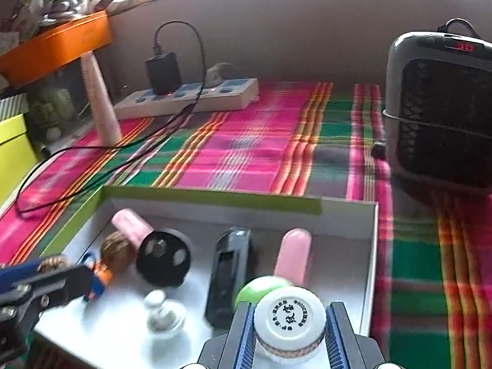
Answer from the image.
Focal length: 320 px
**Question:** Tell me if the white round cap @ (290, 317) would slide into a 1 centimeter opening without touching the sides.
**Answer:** no

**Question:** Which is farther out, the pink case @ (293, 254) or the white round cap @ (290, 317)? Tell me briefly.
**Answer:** It would be the pink case.

